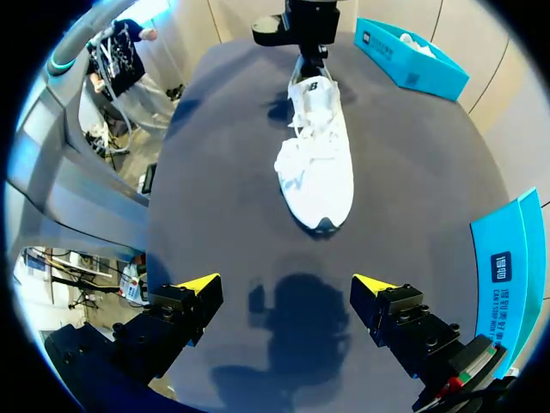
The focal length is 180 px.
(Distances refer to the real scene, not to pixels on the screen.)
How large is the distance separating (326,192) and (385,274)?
5.90 inches

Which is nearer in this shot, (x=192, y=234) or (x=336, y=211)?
(x=336, y=211)

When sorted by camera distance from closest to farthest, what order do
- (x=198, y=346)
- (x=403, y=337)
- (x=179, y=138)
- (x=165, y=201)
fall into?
(x=403, y=337)
(x=198, y=346)
(x=165, y=201)
(x=179, y=138)

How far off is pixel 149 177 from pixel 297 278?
1022 millimetres

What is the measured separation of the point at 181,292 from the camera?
0.074 meters

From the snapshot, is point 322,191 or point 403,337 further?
point 322,191

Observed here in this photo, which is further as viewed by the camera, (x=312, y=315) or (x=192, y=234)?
(x=192, y=234)

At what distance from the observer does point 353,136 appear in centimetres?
30.1

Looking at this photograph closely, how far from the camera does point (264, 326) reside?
21.6cm

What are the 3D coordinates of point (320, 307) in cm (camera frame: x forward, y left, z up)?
(21.9, -4.6, -13.1)

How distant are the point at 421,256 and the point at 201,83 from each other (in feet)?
2.322

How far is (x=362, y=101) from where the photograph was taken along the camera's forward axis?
332mm

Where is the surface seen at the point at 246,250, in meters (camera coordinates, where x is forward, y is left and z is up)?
(0.252, 0.059, -0.056)

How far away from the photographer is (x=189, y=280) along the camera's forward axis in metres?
0.241

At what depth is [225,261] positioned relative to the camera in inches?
9.80

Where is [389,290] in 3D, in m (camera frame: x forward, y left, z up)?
(0.073, -0.051, -0.039)

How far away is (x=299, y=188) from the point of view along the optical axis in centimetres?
22.1

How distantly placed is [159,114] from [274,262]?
1.789 m

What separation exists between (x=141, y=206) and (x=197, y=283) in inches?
26.66

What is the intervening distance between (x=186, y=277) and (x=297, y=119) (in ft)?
0.961

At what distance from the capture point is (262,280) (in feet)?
0.777

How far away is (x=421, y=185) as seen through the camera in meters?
0.261

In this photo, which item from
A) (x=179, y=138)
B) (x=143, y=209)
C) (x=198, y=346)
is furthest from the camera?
(x=143, y=209)
